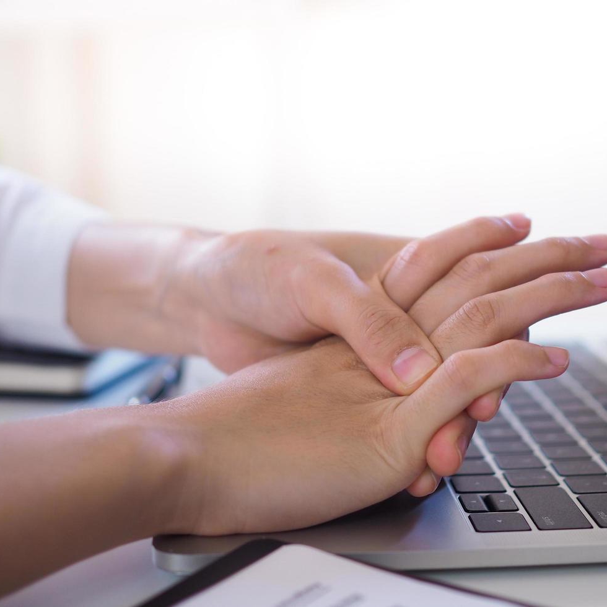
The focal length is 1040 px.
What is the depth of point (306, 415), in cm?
36.9
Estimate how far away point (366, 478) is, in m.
0.345
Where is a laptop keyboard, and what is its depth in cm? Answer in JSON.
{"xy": [599, 463], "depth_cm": 38.2}
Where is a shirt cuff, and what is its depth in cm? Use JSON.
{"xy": [40, 271], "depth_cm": 54.1}
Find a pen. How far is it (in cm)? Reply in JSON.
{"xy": [159, 382], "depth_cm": 49.1}
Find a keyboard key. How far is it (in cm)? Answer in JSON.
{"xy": [552, 508], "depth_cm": 34.6}
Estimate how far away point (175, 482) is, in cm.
33.1
